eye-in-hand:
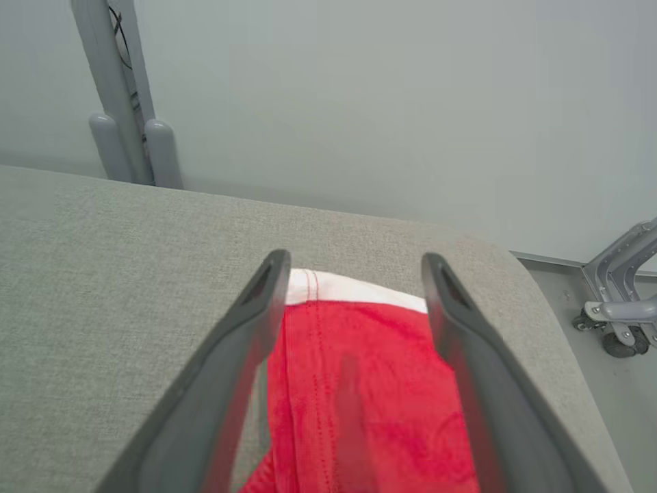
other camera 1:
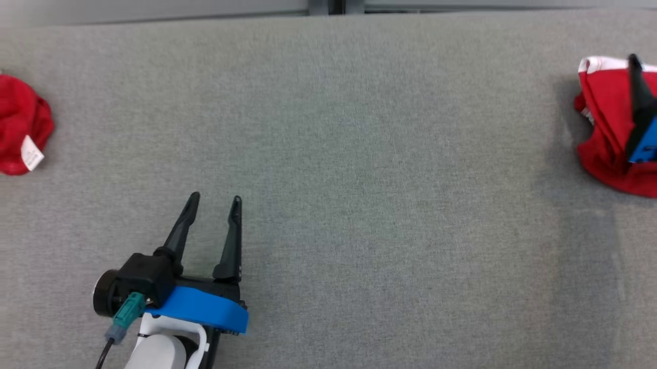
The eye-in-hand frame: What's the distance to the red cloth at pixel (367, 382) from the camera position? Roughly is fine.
Somewhere near 153mm.

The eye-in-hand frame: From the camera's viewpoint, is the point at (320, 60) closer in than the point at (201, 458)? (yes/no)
no

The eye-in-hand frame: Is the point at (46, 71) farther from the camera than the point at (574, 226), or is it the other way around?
The point at (574, 226) is the farther one.

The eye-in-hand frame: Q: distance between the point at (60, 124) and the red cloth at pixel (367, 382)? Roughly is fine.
Somewhere around 599mm.

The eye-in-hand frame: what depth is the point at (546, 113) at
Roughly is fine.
I'd estimate 485mm.

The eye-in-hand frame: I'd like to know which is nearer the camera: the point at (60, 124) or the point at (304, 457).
The point at (304, 457), by the look of it.

